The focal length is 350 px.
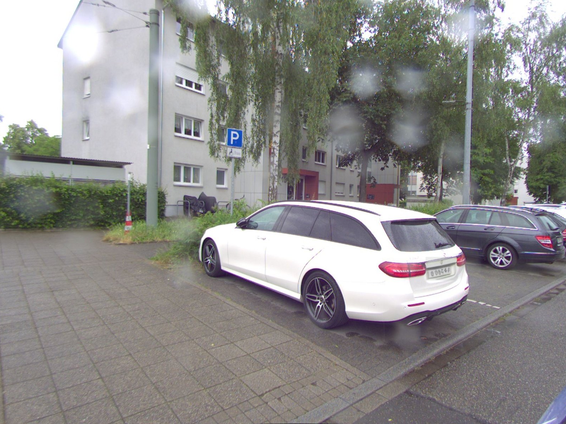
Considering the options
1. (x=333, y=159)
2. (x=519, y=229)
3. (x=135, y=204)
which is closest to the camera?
(x=519, y=229)

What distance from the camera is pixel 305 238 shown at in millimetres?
4613

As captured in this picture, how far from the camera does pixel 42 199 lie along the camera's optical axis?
11.6 meters

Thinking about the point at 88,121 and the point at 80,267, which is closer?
the point at 80,267

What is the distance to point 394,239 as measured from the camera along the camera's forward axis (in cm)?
383

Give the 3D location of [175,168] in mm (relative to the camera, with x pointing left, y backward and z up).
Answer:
(6083, -20316, 2398)

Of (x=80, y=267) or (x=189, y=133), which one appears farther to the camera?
(x=189, y=133)

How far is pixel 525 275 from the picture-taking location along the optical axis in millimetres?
7347

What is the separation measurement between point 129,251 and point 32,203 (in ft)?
17.7

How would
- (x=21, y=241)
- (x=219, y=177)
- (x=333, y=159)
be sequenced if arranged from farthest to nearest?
(x=333, y=159) > (x=219, y=177) > (x=21, y=241)

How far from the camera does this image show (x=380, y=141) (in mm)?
22873

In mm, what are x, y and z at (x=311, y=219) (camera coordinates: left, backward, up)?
(-396, -4762, -101)

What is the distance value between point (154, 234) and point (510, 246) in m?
9.14

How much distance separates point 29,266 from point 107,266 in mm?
1252

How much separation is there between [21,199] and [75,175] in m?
2.16

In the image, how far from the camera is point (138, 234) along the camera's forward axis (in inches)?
392

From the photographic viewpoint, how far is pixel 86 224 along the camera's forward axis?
40.5 feet

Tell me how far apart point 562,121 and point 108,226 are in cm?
3121

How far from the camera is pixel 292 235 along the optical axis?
4.81m

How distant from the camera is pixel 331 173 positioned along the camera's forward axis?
110ft

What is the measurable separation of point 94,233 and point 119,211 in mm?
1961

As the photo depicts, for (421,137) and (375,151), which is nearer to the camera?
(421,137)

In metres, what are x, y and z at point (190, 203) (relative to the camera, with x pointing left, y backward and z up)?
(4.95, -19.20, 0.45)
